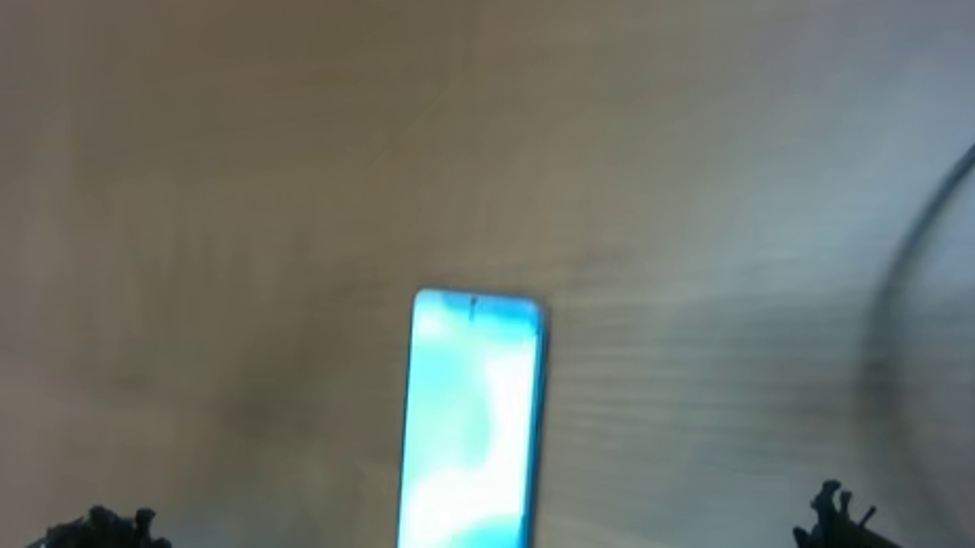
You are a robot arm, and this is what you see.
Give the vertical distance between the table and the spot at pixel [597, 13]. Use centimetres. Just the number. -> 0.0
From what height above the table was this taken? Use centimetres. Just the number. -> 31.0
